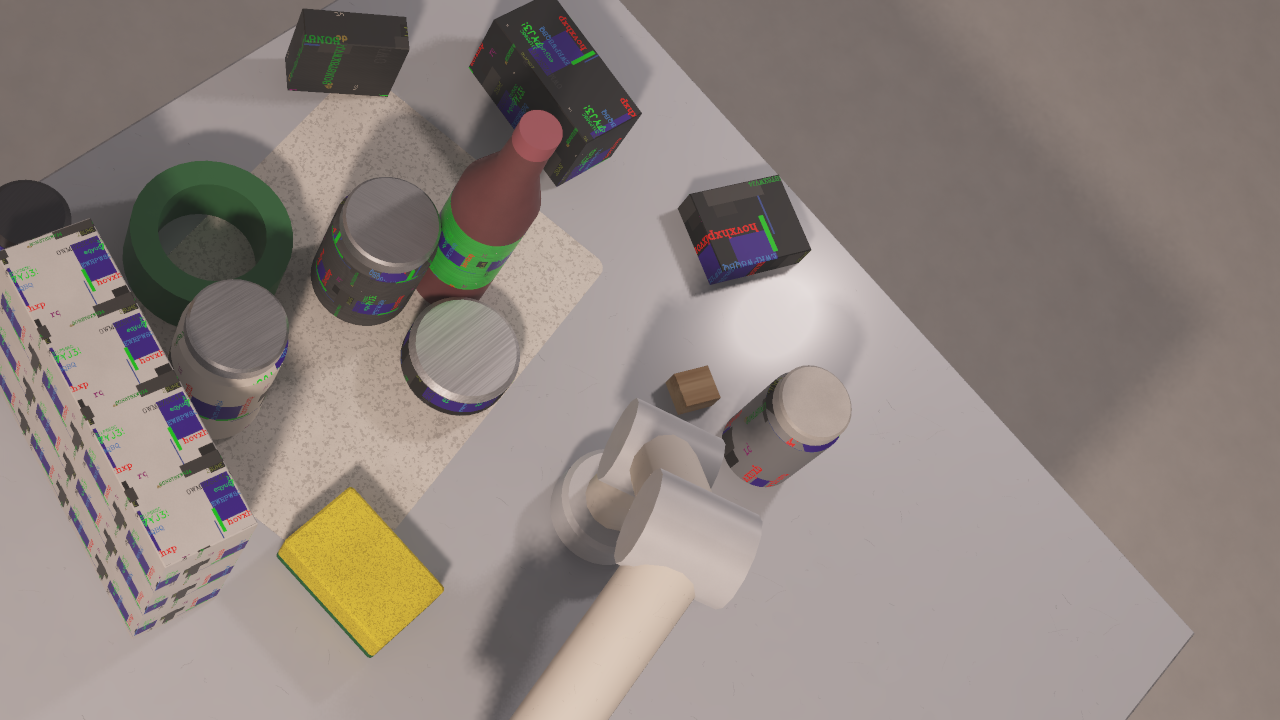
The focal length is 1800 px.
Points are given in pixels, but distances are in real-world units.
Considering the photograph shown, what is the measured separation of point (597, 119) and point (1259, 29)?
220.3cm

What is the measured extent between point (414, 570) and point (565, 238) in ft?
1.052

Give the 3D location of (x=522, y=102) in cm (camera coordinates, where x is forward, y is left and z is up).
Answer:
(142.4, 9.3, 20.4)

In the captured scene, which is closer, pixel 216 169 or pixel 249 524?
pixel 249 524

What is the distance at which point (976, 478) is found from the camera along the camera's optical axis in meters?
1.487

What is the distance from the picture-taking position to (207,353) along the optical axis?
115.3 centimetres

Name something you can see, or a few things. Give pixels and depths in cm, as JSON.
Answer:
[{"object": "bottle", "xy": [491, 211], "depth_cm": 124.0}, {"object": "box", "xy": [346, 52], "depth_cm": 135.2}]

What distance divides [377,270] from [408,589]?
22.3 cm

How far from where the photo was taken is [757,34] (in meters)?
2.812

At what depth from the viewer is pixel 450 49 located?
146.1 centimetres

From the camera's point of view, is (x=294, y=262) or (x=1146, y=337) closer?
(x=294, y=262)

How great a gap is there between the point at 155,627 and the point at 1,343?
0.212 m

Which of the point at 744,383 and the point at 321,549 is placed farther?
the point at 744,383

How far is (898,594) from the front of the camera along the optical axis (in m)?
1.418

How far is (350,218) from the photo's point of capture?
1.251 meters

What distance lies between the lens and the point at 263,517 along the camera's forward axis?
1258 mm

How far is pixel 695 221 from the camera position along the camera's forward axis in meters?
1.460

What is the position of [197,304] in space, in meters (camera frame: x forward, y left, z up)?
(1.164, 0.286, 0.036)
